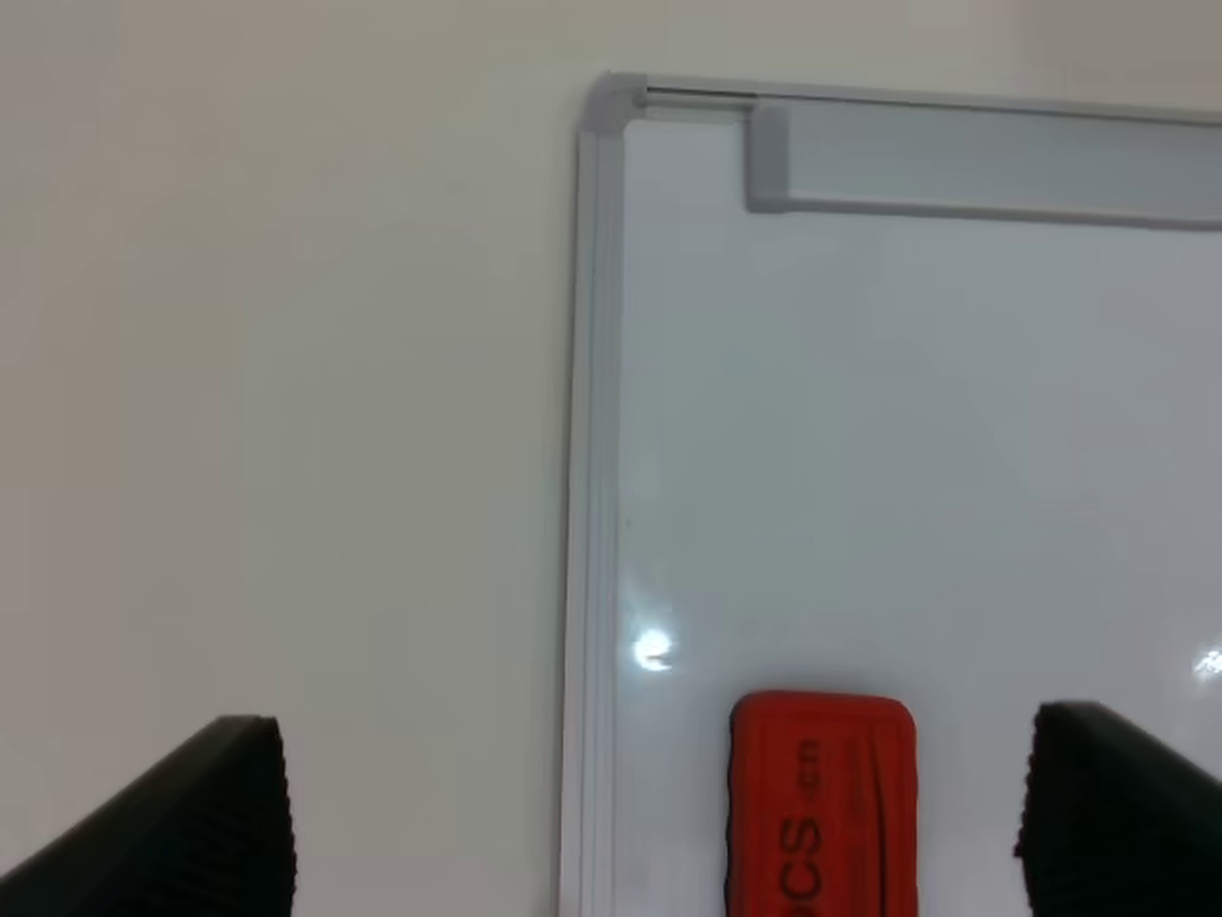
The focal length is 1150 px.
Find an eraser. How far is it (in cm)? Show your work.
Pixel: (820, 801)
Opposite edges: (730, 803), (917, 803)
Span in the image = 917 - 730 = 187 px
Actual span ≈ 5.8 cm
Distance from the camera = focal length × actual span / span in the image = 1150 × 5.8 / 187 = 35.7 cm
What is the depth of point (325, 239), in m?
0.413
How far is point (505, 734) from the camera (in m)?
0.379
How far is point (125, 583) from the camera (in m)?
0.378
